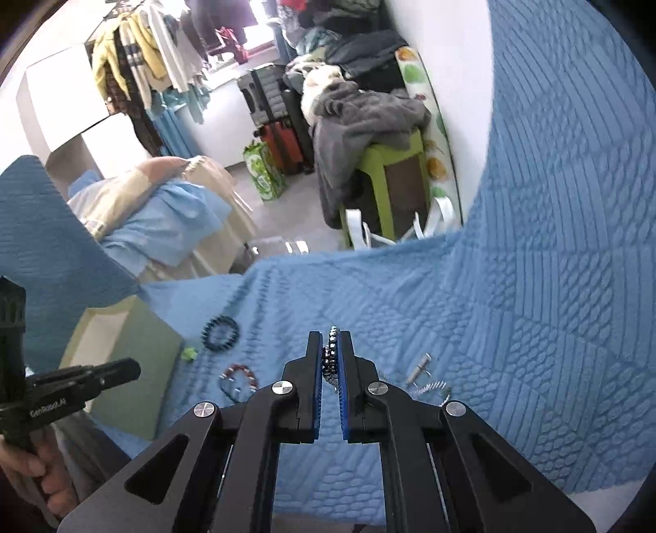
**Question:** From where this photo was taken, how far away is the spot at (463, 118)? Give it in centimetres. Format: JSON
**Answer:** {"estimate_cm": 48.2}

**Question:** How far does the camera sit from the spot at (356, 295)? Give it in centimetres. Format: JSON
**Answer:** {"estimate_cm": 31.9}

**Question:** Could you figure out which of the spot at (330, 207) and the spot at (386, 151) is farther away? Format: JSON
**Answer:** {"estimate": "spot at (330, 207)"}

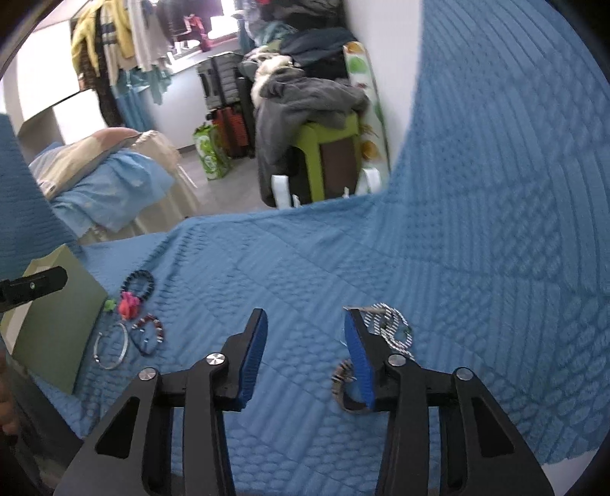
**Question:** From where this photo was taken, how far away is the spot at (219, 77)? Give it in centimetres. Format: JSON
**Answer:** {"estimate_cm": 113.7}

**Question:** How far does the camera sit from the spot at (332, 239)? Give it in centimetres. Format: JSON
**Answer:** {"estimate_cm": 28.8}

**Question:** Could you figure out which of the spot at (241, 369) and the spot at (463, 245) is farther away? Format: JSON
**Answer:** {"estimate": "spot at (463, 245)"}

